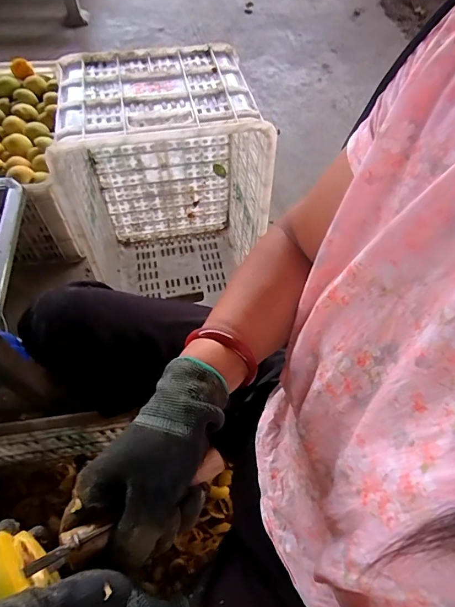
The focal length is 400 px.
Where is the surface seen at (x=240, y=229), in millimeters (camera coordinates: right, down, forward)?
(34, -180, 981)

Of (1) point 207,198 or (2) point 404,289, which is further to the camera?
(1) point 207,198

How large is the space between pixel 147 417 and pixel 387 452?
0.155 meters

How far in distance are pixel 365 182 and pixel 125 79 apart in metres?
0.590

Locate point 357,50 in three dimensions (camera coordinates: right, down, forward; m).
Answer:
(0.574, -1.109, 1.763)

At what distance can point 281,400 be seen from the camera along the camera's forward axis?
1.361 ft

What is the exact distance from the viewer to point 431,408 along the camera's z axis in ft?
0.720

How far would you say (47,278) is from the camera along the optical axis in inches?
41.90

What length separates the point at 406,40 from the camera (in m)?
2.105

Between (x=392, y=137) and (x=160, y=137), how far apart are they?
437 mm

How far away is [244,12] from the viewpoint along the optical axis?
1815 millimetres

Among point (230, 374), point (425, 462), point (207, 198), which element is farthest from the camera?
point (207, 198)

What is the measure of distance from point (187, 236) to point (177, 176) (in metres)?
0.200

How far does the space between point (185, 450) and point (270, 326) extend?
0.449 feet

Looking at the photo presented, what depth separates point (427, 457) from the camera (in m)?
0.214

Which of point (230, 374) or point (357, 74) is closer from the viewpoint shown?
point (230, 374)

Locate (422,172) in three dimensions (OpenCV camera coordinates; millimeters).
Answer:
(113, -75, 231)

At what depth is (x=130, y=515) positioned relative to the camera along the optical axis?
23.8cm

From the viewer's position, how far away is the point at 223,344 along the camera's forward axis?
0.323 meters

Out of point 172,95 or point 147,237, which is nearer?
point 172,95

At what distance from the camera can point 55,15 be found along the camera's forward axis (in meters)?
1.710

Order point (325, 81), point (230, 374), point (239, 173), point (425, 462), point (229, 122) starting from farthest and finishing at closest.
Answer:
point (325, 81)
point (239, 173)
point (229, 122)
point (230, 374)
point (425, 462)

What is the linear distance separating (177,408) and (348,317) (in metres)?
0.134
